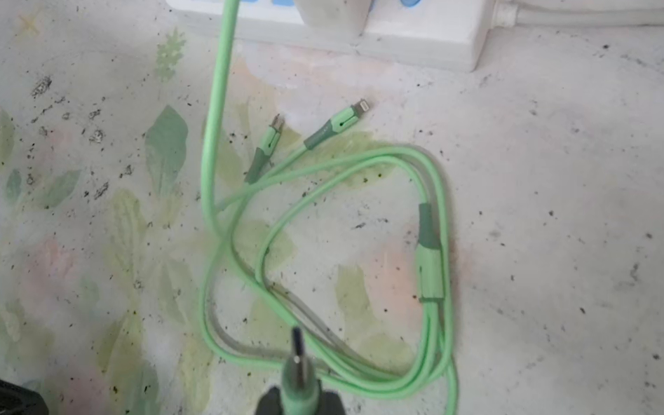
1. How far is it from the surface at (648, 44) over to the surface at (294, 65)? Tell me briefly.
Approximately 17.4 cm.
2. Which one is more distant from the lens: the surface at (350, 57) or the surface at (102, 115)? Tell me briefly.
Probably the surface at (102, 115).
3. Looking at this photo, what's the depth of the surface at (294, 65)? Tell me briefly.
26.6 cm.
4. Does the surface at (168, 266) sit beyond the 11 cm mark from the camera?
yes
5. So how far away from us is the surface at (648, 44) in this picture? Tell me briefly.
21.9 cm or so.
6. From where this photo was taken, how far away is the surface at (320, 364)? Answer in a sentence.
Its depth is about 23.2 cm.
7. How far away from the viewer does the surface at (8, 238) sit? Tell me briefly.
Around 29.8 cm.
